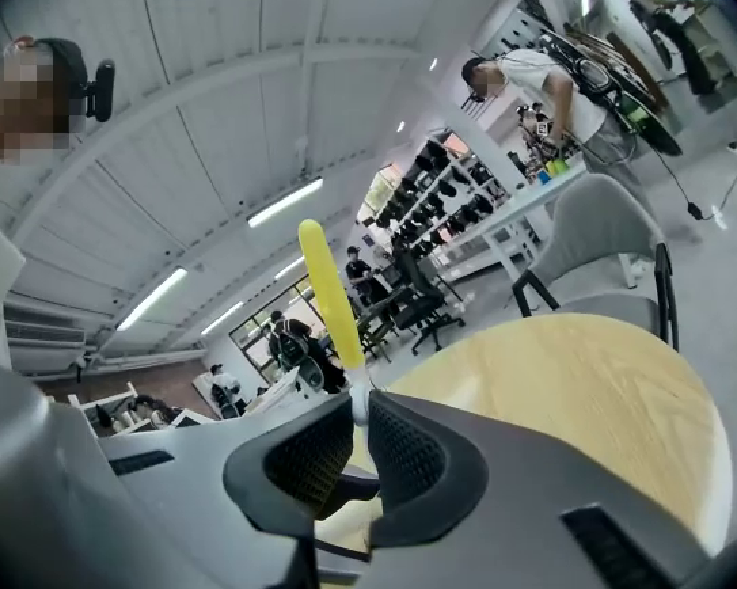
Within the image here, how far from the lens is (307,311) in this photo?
4806 mm

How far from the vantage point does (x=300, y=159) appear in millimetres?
2235

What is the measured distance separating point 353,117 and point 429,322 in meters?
2.888

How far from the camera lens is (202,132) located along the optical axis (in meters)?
1.182

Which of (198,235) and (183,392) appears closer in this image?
(198,235)

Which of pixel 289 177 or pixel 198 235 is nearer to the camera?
pixel 198 235

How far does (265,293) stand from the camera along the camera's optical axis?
4.584m

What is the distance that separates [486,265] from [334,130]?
9.226 feet

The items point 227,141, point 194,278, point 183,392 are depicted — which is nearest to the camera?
point 227,141

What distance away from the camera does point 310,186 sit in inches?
100.94

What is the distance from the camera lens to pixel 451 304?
2.815 metres

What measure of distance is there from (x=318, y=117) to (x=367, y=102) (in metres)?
0.775

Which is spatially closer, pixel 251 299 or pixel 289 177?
pixel 289 177

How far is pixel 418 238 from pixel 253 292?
3822 mm

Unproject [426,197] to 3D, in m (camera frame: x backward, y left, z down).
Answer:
(-2.611, -0.805, -1.333)

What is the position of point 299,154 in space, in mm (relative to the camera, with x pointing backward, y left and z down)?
(-2060, 809, -1652)

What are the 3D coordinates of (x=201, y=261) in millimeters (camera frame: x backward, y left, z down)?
(-2635, 2582, -511)

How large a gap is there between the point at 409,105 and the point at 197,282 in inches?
173.82

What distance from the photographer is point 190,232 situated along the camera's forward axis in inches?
80.55

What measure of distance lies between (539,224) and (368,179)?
3.384 metres

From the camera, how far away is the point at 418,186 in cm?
265.5

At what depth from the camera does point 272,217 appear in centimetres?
314.3

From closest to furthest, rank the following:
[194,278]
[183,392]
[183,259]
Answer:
[183,259], [194,278], [183,392]
